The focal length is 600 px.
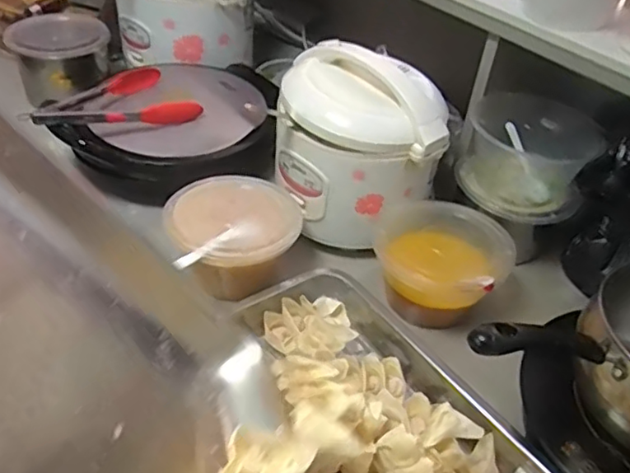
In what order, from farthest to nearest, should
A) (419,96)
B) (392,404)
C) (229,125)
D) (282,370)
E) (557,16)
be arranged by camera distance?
(229,125) > (419,96) > (557,16) > (392,404) > (282,370)

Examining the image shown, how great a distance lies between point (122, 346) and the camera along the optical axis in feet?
1.617

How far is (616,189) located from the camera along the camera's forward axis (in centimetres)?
76.7

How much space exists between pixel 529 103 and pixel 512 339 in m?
0.470

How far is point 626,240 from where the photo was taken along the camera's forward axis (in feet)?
2.494

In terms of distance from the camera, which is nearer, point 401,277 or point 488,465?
point 488,465

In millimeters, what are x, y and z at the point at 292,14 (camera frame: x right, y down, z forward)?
(-54, -535, 1453)

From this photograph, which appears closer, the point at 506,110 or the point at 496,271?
the point at 496,271

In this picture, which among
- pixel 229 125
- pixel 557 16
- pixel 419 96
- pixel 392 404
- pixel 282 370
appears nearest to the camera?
pixel 282 370

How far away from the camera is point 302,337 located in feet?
2.340

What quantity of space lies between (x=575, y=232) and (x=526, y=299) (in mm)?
125

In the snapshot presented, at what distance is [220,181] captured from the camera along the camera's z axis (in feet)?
2.606

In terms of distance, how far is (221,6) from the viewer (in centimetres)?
104.5

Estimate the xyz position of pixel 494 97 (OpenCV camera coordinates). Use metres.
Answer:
(0.249, -0.192, 0.834)

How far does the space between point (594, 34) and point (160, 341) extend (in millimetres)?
594

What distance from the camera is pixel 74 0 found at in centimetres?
119.3

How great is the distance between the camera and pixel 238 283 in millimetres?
812

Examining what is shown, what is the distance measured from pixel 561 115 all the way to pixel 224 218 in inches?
19.06

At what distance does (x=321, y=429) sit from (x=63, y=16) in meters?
0.965

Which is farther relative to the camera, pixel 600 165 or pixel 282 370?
pixel 600 165

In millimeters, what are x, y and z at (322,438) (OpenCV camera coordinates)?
(6, 154, 460)

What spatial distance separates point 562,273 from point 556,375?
0.262m

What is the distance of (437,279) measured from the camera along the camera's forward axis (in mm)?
730
